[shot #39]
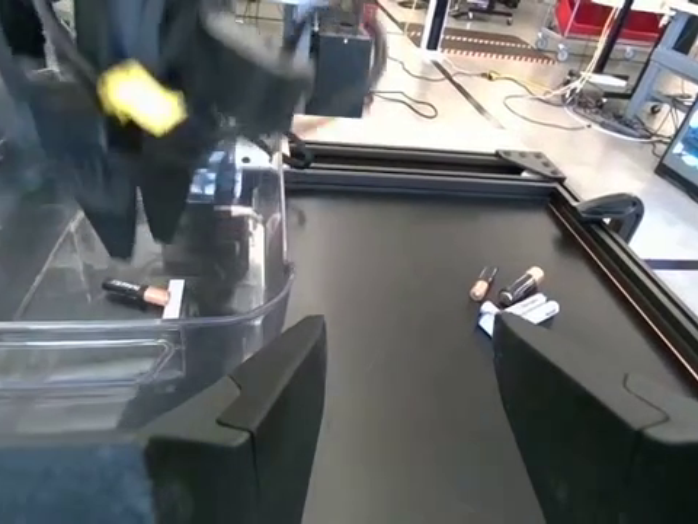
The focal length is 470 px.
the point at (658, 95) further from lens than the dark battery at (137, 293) Yes.
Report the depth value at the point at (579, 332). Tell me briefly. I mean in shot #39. Roughly 34.8cm from the viewpoint.
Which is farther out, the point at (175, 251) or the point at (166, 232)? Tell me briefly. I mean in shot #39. It's the point at (175, 251).
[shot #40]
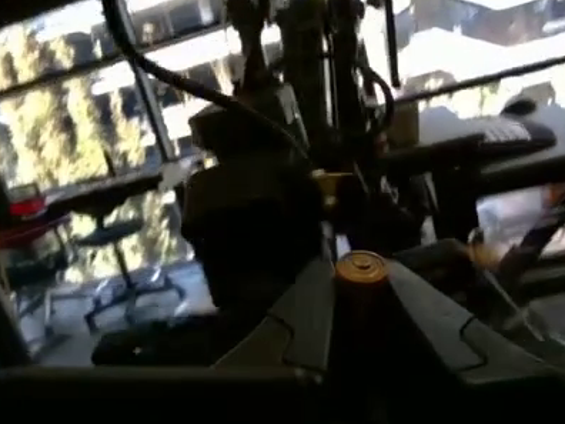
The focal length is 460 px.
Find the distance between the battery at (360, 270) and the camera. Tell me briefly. Estimated at 9.2cm.
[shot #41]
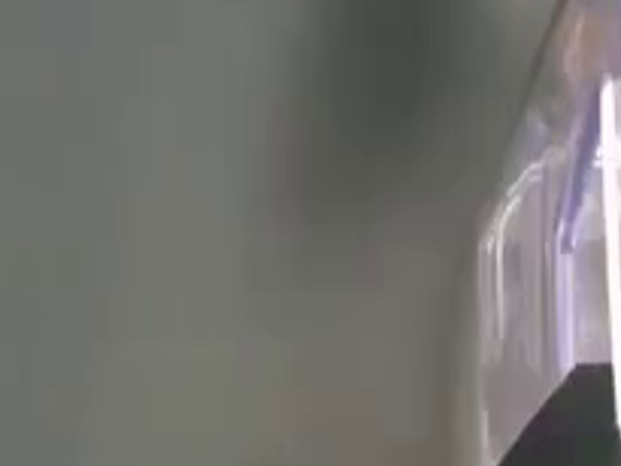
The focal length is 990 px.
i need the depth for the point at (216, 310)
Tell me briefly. It's about 21.2cm away.
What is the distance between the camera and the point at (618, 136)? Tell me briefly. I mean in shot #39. Approximately 319.6cm.
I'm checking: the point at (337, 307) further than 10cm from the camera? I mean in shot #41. Yes.
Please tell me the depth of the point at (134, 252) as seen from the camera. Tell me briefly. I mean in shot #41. I'd estimate 21.6cm.
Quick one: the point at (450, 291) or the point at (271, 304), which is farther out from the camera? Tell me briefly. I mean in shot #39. It's the point at (450, 291).
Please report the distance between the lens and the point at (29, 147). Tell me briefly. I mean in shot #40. Depth: 369.6cm.
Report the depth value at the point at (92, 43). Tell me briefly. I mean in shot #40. Roughly 339.3cm.
